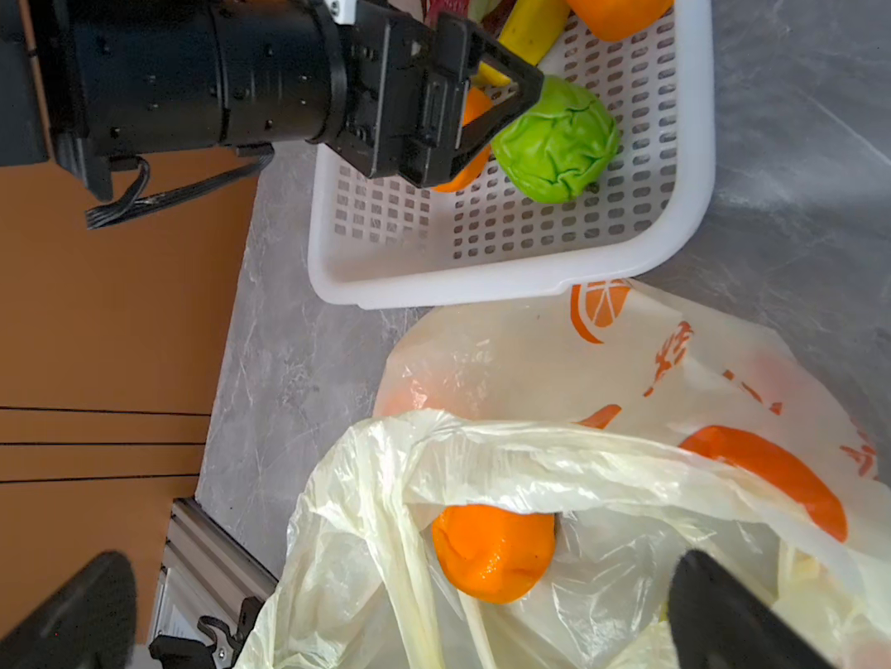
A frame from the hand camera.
When the pale-yellow plastic bag located at (718,457) is dragged toward the photo's centre, which side of it trails, right or left?
a. left b. right
=> b
If the items were listed from top to bottom as they appear in the image, would the banana come after the green fruit located at (558,146)?
a. yes b. no
=> b
Suppose the wrist-camera picture is spun 180 degrees. Of the banana or the green fruit located at (558,146), which ends up closer to the image's top?
a. the green fruit b. the banana
=> a
Turning the picture 90 degrees clockwise into portrait, which half would hold the pale-yellow plastic bag located at (718,457), the bottom or top?
a. top b. bottom
=> b
